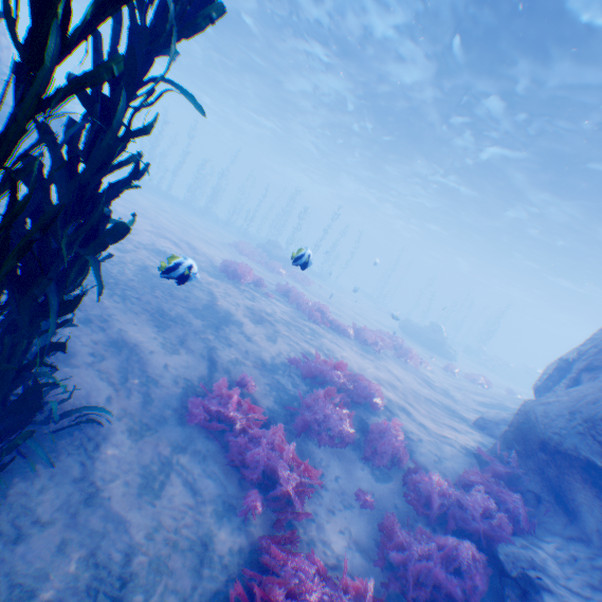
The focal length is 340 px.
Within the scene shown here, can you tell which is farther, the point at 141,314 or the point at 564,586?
the point at 141,314

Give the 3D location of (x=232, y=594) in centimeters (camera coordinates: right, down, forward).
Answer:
(-80, 342, 404)

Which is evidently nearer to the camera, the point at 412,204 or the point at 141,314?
the point at 141,314

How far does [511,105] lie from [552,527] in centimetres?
1653

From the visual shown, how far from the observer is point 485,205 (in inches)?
1106

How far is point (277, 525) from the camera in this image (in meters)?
5.37

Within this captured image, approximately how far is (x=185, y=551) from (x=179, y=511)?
0.55 meters

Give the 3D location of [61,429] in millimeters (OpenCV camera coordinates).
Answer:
(-3357, 1799, 4872)

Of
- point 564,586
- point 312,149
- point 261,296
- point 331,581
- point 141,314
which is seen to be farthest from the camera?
point 312,149

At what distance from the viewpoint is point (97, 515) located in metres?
4.32

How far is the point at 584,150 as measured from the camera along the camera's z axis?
15.4 metres

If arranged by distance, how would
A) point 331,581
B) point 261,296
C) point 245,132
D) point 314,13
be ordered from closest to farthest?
point 331,581, point 261,296, point 314,13, point 245,132

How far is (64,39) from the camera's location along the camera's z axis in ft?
6.01

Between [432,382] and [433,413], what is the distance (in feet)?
16.2

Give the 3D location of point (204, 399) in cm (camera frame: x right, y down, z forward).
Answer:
(-180, 185, 645)

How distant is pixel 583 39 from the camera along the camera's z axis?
10.5 meters

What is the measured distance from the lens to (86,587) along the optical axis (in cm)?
368

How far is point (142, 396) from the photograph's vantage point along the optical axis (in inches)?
240

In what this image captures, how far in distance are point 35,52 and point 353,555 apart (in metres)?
6.99

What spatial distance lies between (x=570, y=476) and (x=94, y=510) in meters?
8.06

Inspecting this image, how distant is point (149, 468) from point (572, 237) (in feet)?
102

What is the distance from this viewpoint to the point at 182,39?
9.35 feet

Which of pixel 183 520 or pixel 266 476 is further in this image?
pixel 266 476
